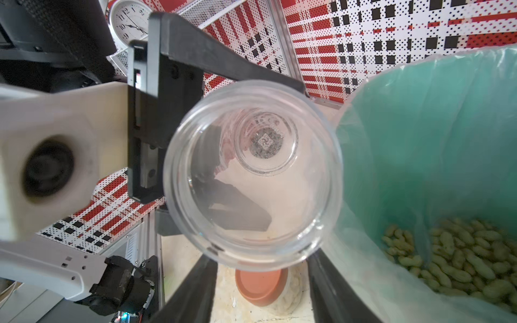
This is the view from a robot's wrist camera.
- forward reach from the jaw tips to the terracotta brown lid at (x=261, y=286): 9.3cm.
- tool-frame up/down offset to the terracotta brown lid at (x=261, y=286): Down: 18.0cm.
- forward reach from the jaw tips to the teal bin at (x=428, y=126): 15.7cm.
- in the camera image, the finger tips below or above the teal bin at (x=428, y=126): Below.
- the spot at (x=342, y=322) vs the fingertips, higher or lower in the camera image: Lower.
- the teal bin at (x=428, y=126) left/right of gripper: Right.
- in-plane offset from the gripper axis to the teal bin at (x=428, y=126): Right: 20.7cm, up: 2.2cm.
